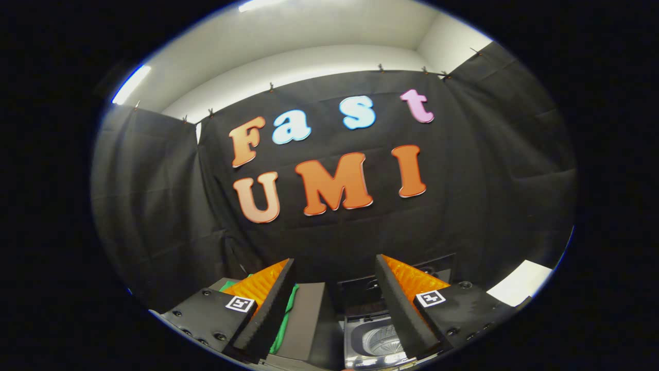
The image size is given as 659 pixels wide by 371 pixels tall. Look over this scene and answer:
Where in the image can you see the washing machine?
(378, 343)

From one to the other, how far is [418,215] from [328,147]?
663 millimetres

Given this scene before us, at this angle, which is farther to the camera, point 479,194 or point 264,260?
point 264,260

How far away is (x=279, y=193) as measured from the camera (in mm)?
937

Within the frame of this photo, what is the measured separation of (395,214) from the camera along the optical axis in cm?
86.8

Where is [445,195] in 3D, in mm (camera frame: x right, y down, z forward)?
(653, 20, 835)

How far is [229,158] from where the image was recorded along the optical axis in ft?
3.205

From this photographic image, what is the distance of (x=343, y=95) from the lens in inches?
35.42

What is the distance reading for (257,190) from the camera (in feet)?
3.128

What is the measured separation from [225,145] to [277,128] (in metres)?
0.428

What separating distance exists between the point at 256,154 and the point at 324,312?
39.25 inches

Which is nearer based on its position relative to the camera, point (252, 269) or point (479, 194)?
point (479, 194)

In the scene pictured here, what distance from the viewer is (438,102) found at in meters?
0.828

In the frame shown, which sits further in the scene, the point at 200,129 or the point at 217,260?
the point at 200,129

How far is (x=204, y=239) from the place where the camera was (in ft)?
2.619

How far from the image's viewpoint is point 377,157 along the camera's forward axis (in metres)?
0.872

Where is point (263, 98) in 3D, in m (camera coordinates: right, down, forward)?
(-0.506, -0.776, 0.960)

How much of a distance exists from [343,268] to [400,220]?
467mm
